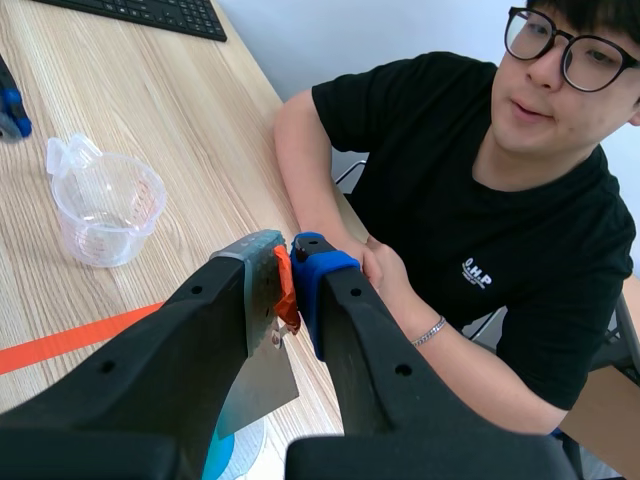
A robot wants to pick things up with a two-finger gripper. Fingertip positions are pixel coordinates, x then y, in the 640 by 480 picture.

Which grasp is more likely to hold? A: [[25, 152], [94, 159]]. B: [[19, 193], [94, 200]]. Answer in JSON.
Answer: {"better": "B", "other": "off_balance"}

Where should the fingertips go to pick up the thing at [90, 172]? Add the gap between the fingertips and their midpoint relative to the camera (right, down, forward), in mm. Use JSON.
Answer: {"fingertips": [[30, 212], [83, 210]], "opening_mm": 40, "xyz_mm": [-242, -23, 348]}

